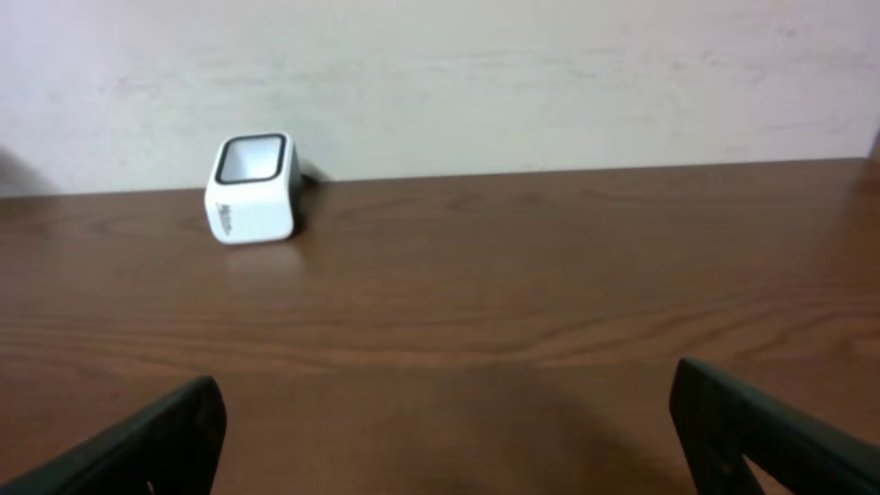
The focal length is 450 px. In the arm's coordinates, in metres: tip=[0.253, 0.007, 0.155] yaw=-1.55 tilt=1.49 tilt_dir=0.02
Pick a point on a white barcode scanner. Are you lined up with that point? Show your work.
White barcode scanner: pixel (252, 190)
Where the gripper would land if it went straight down: below the picture
Error right in the picture ≈ -0.197 m
Error up in the picture ≈ 0.365 m
Picture right, in the arm's axes = (cos(yaw), sin(yaw)) = (cos(-1.55), sin(-1.55)) = (0.021, -1.000)
Picture up, in the arm's axes = (-sin(yaw), cos(yaw)) = (1.000, 0.021)
Move = error right * picture right + error up * picture up = -0.197 * (0.021, -1.000) + 0.365 * (1.000, 0.021) = (0.361, 0.205) m
Goal = tip + move = (0.253, 0.007) + (0.361, 0.205) = (0.614, 0.212) m
Distance to move = sqrt(0.361^2 + 0.205^2) = 0.415 m
Lined up (within 0.02 m)? 0.415 >= 0.02, so no
